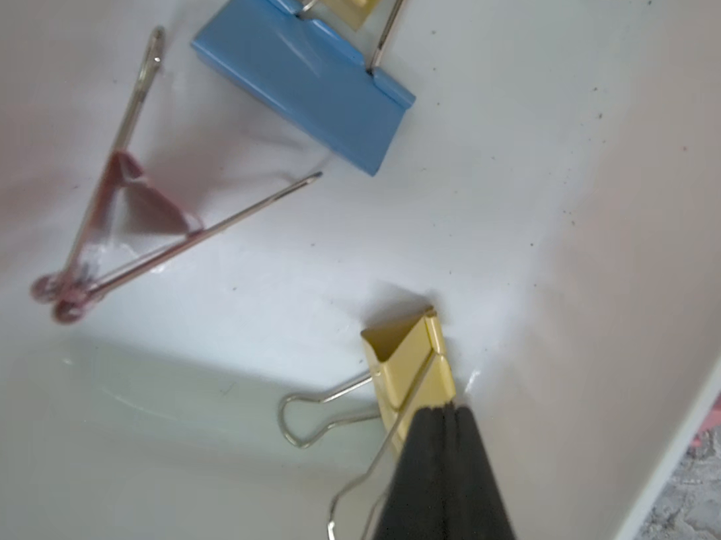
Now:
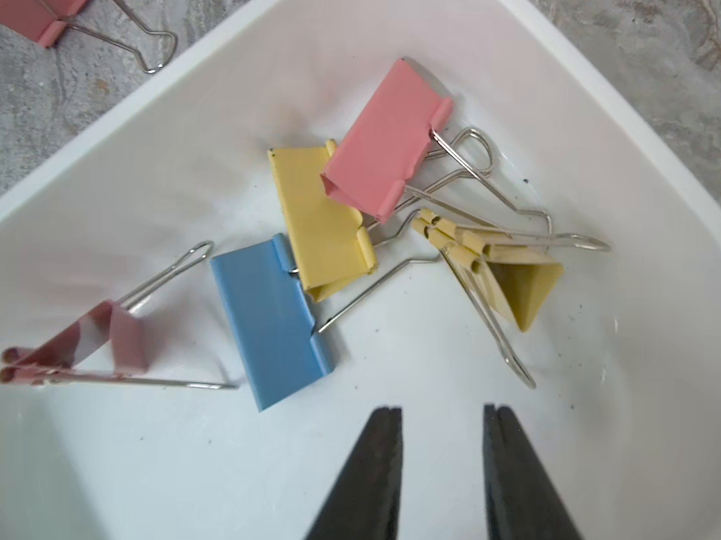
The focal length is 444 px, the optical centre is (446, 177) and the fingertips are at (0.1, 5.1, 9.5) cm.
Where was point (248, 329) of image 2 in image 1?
[296, 96]
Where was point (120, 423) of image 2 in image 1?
[201, 287]
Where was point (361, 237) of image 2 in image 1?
out of view
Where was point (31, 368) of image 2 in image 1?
[74, 294]
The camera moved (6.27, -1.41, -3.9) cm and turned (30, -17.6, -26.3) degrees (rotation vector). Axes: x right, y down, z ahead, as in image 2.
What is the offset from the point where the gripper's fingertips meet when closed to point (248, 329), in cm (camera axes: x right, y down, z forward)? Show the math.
Match in image 1: (296, 96)
Lens distortion: small
Corrected for the turn = (296, 96) rotated by (-30, 17.6, 26.3) degrees = (431, 300)
Parallax in x = 431 − 248 = 183 px
Pixels from centre = 431 − 446 = -15 px
Depth = (focal length × move right − pixels from centre × move ahead) ÷ parallax = (444 × 6.27 − (-15) × (-3.9)) ÷ 183 = (2783.88 − 58.5) ÷ 183 = 2725.38 ÷ 183 = 14.9 cm
Right of the camera ≈ -6.6 cm
Down from the camera ≈ 4.8 cm
Offset = (right, down, depth) − fingertips = (-6.6, 4.8, 14.9) − (0.1, 5.1, 9.5) = (-6.7, -0.3, 5.4) cm
Would closing now pinch that exact spot? no
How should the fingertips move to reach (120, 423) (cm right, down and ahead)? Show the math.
Match in image 1: (201, 287)
Lens distortion: small
Corrected for the turn = (201, 287) rotated by (-30, 17.6, 26.3) degrees = (243, 434)
Parallax in x = 243 − 120 = 123 px
Pixels from centre = 243 − 446 = -203 px
Depth = (focal length × move right − pixels from centre × move ahead) ÷ parallax = (444 × 6.27 − (-203) × (-3.9)) ÷ 123 = (2783.88 − 791.7) ÷ 123 = 1992.18 ÷ 123 = 16.2 cm
Right of the camera ≈ -11.9 cm
Down from the camera ≈ 8.4 cm
Offset = (right, down, depth) − fingertips = (-11.9, 8.4, 16.2) − (0.1, 5.1, 9.5) = (-12.0, 3.3, 6.7) cm
Would closing now pinch that exact spot? no
